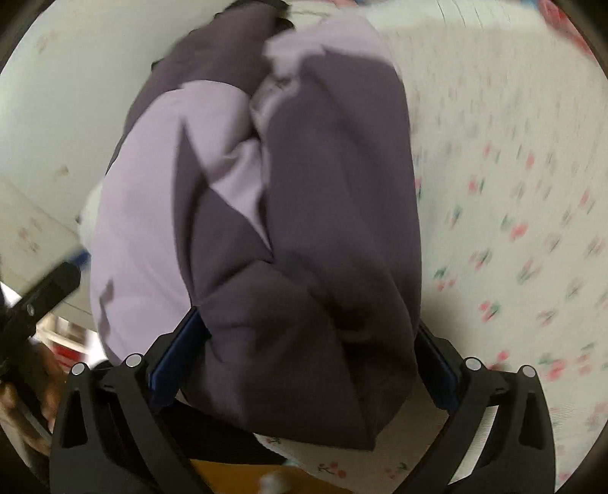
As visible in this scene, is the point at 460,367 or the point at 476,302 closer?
the point at 460,367

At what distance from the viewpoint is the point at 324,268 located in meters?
0.083

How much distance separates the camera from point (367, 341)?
3.09 inches

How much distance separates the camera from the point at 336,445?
2.58 inches

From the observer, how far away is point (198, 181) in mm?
104

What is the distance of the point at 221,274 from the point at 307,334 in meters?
0.042

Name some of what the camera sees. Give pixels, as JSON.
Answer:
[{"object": "garment", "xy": [304, 213]}]

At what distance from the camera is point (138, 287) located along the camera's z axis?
0.420 feet

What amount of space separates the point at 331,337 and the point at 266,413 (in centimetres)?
3.7

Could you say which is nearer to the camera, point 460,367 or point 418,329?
point 460,367

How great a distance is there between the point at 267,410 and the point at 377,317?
5.2cm

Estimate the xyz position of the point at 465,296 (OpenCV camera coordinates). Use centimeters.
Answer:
(9.7, 2.8, 11.1)

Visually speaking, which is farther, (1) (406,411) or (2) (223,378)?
(1) (406,411)

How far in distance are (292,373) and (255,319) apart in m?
0.023

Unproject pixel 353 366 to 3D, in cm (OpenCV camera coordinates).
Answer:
(2.0, 4.6, 8.0)

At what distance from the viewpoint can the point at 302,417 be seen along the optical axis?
66mm

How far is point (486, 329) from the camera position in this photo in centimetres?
9.6

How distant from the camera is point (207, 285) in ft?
0.299
